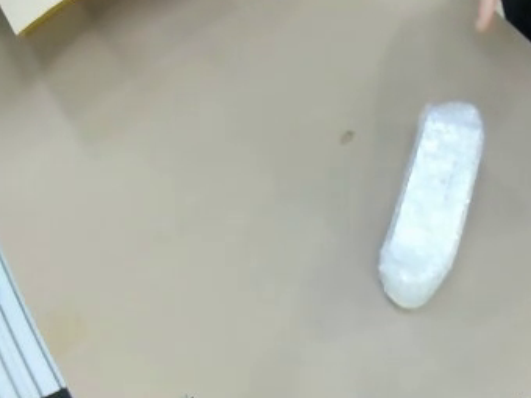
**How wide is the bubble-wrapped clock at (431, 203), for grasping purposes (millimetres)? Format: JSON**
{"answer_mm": 55}

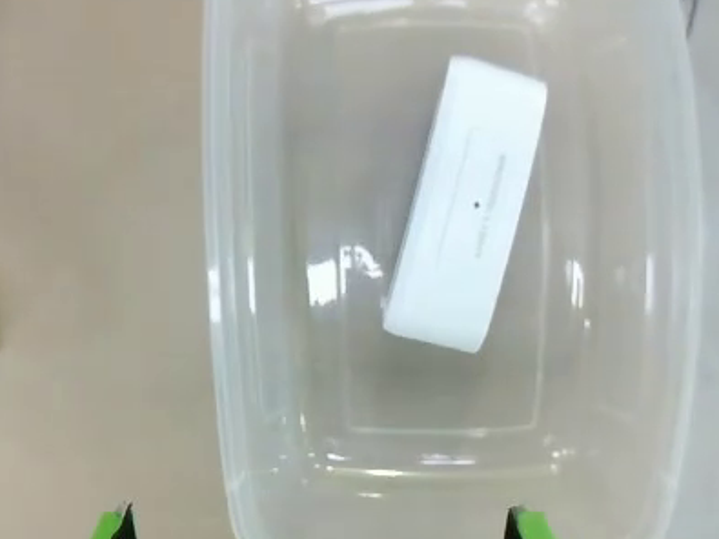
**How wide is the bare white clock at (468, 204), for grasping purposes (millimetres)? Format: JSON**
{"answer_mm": 49}

